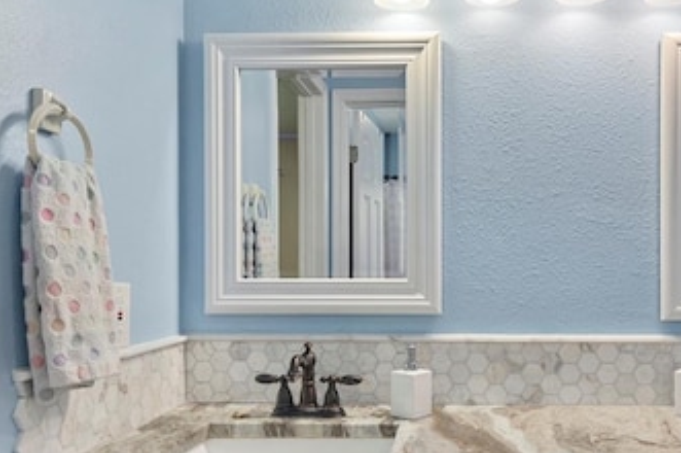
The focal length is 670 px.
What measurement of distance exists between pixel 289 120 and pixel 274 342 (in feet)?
1.71

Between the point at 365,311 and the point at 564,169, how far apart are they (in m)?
0.57

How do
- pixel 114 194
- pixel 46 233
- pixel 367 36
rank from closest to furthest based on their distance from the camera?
pixel 46 233 → pixel 114 194 → pixel 367 36

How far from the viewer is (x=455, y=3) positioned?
160 centimetres

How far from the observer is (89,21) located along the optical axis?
129 centimetres

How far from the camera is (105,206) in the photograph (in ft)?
4.34

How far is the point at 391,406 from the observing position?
144 centimetres

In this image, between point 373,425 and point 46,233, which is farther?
point 373,425

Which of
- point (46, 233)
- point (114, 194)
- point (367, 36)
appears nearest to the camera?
point (46, 233)

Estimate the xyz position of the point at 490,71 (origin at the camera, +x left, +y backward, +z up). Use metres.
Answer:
(-0.35, -1.57, 0.36)

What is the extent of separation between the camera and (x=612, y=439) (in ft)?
3.80

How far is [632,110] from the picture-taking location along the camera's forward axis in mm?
1502

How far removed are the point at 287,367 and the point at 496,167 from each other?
677mm

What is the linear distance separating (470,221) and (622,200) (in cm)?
36

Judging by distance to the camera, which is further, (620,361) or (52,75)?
(620,361)

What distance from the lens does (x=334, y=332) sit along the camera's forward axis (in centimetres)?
158

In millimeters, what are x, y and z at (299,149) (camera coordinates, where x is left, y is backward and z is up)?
(87, -1614, 175)

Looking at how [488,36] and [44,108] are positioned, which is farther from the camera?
[488,36]

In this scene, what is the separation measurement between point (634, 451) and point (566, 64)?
2.93 feet

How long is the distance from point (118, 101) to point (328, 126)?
1.49ft

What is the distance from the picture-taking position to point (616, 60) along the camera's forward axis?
152 centimetres

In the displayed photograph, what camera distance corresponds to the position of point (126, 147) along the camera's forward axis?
1.41 m

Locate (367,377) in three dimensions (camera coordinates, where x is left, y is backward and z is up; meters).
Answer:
(-0.07, -1.55, -0.35)
